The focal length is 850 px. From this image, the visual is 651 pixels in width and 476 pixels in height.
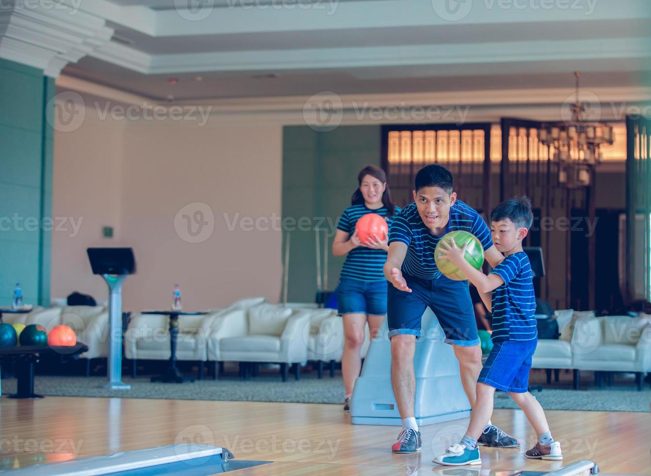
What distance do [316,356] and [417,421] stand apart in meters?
3.96

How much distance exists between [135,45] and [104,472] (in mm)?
7394

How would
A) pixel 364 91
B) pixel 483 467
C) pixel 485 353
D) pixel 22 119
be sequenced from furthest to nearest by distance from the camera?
pixel 364 91, pixel 22 119, pixel 485 353, pixel 483 467

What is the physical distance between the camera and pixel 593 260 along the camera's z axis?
1185 centimetres

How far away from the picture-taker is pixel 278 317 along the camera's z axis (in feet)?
28.8

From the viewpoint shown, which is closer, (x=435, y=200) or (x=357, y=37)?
(x=435, y=200)

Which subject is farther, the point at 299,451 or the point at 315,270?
the point at 315,270

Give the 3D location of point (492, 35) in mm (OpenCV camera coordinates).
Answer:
(1794, -2168, 9078)

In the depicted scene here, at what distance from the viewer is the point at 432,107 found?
11.9m

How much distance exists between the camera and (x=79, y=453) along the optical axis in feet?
12.1

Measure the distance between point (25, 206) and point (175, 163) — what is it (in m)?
4.17

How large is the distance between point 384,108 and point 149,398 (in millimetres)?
6753

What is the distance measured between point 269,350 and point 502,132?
16.4ft

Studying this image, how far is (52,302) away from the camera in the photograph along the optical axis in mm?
9953

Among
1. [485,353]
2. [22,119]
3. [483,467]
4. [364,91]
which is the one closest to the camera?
[483,467]

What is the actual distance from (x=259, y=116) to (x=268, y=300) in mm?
2725

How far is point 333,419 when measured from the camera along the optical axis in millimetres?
4992

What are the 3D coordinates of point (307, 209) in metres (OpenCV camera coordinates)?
(-0.26, -0.41, 12.34)

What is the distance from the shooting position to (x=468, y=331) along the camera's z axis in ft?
12.2

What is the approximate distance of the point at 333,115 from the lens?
486 inches

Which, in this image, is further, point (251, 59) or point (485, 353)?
point (251, 59)

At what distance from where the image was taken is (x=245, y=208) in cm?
1262

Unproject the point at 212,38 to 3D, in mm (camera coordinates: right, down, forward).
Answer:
(-1246, -2196, 9305)
